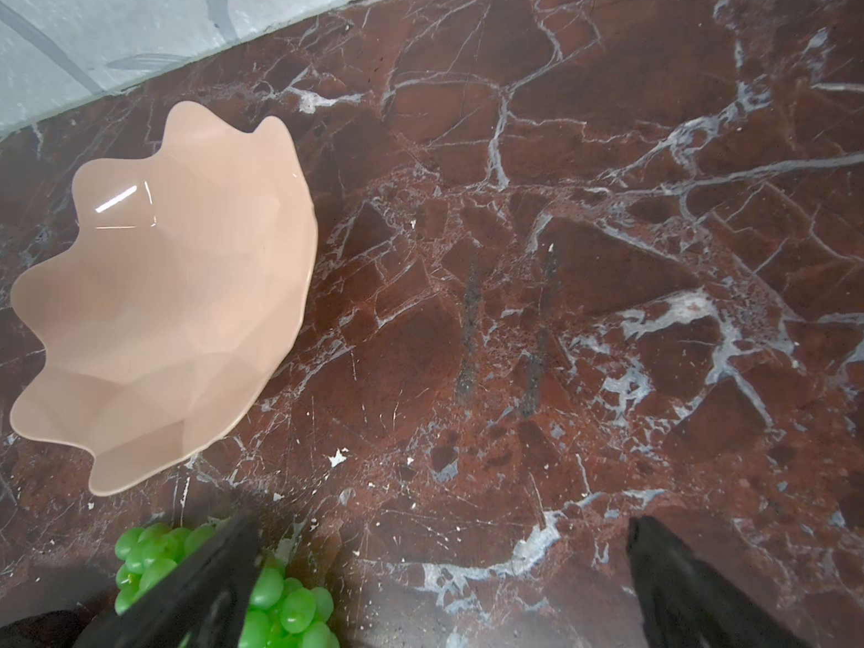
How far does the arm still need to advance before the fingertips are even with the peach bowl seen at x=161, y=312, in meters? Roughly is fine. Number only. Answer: 0.22
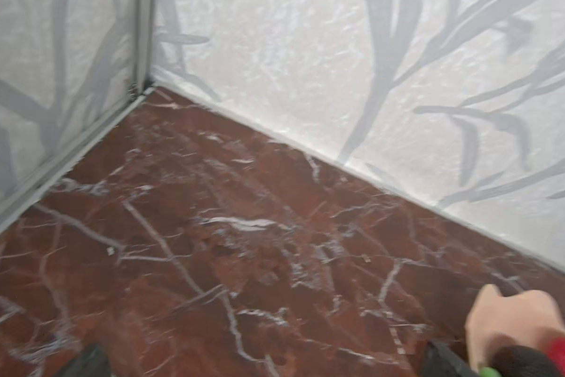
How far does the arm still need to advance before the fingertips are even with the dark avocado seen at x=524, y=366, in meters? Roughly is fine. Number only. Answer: 0.16
